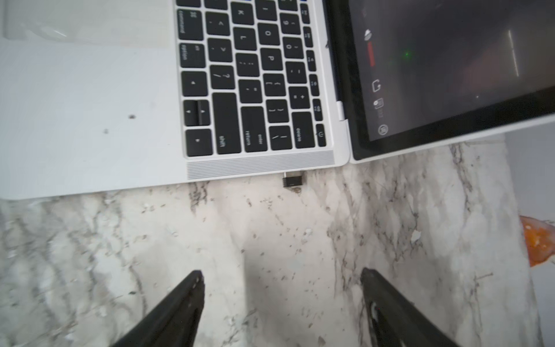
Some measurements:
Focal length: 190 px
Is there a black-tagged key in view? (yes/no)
no

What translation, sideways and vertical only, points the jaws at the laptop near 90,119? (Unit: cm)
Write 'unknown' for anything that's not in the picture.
left 11.2 cm / up 6.3 cm

